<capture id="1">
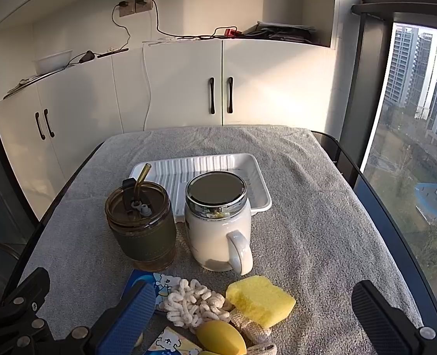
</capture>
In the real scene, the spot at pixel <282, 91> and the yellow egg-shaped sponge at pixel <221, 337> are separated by 764 mm, point to point.
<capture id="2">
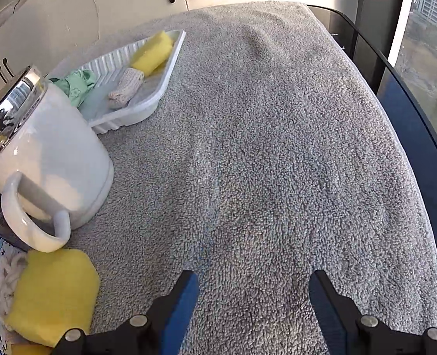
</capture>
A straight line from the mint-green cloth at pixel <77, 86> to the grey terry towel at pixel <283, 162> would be 272 mm long.
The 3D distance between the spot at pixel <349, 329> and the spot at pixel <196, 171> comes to 140 mm.
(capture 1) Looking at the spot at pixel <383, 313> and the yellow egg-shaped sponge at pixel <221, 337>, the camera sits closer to the spot at pixel <383, 313>.
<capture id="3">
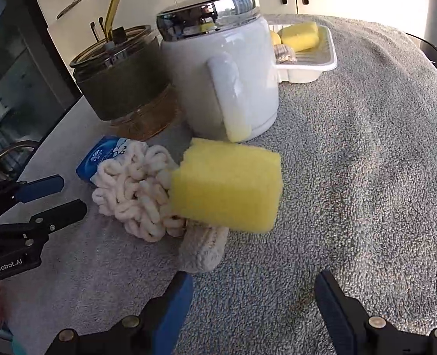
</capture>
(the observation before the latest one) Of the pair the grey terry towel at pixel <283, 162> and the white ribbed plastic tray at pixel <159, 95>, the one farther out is the white ribbed plastic tray.
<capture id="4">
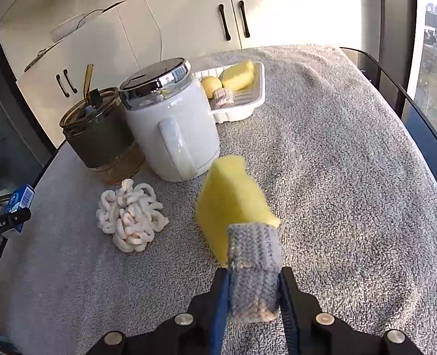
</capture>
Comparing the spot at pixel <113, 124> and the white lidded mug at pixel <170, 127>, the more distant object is the spot at pixel <113, 124>.
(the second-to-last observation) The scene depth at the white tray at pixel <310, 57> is 283 mm.
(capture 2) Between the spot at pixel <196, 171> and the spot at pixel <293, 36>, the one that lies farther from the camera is the spot at pixel <293, 36>.
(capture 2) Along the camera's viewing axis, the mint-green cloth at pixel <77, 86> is 255 mm out.
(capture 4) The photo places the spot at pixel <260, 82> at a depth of 335 mm.
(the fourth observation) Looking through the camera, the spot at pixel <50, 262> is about 243 mm away.
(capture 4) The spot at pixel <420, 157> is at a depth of 202 mm.
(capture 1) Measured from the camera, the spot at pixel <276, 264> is 320 mm away.
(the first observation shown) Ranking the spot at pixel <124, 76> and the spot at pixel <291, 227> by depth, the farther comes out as the spot at pixel <124, 76>.
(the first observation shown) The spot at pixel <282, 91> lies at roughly 770 mm from the camera.
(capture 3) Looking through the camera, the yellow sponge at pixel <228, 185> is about 108 mm away.
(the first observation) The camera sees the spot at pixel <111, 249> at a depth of 362 mm.
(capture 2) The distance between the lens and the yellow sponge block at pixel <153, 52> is 251 mm.
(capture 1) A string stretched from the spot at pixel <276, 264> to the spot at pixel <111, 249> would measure 272 mm.
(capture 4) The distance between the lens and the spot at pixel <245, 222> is 135 mm.
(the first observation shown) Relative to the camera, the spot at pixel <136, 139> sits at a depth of 722 mm.
